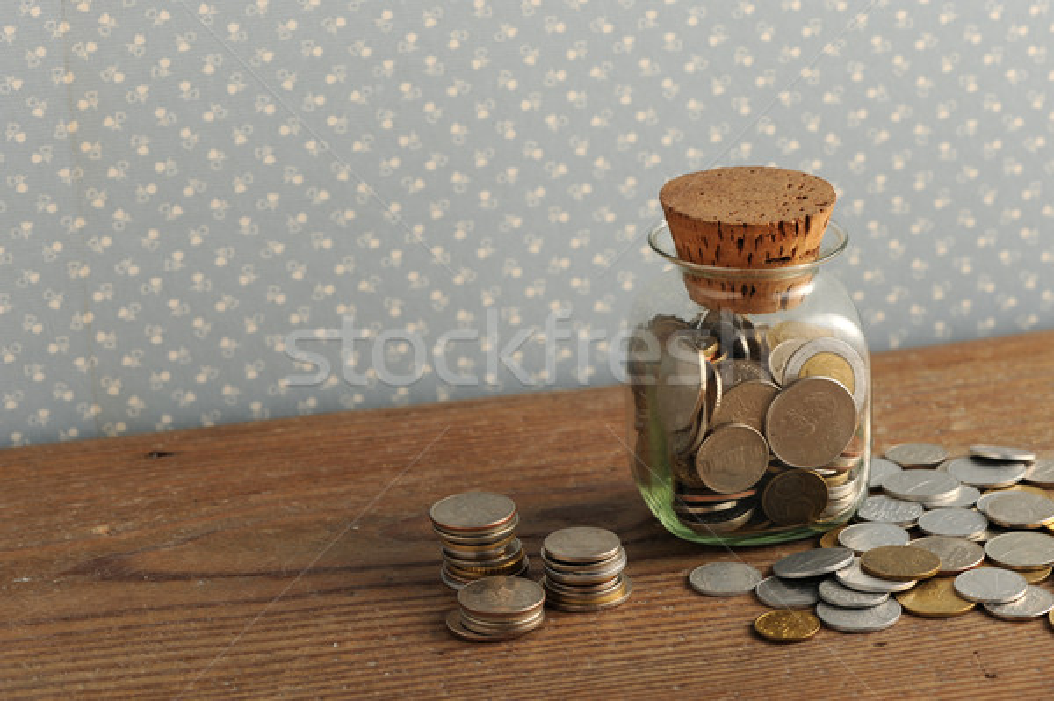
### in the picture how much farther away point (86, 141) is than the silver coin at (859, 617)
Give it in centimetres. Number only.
11.7

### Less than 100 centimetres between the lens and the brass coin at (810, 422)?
Yes.

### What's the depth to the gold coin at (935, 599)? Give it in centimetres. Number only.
53.0

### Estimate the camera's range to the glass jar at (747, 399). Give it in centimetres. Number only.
53.8

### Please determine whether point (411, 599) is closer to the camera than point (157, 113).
Yes.

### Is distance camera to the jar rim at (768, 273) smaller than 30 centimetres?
No.

